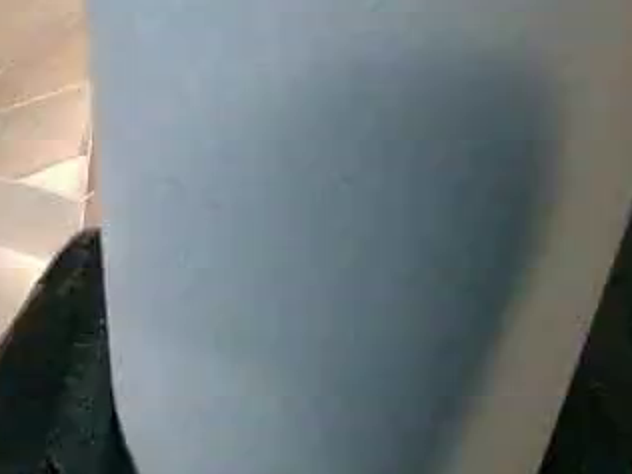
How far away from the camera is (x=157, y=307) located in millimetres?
61

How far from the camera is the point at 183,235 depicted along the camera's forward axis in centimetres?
5.6

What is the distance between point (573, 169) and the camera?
0.054m

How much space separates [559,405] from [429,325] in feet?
0.063

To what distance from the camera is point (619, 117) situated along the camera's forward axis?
5.4 centimetres

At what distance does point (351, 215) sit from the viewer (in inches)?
2.05

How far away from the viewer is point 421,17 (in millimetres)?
46

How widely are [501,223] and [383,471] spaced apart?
0.022 metres

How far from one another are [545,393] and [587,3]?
3.2cm

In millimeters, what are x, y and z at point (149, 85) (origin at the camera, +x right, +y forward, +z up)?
(-11, 53, 10)

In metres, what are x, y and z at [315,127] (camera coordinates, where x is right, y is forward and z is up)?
(0.000, 0.050, 0.007)

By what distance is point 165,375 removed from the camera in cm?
6.3

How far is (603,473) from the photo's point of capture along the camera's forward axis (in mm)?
68

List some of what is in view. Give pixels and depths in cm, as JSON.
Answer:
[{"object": "leg", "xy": [397, 125], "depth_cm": 4.9}]
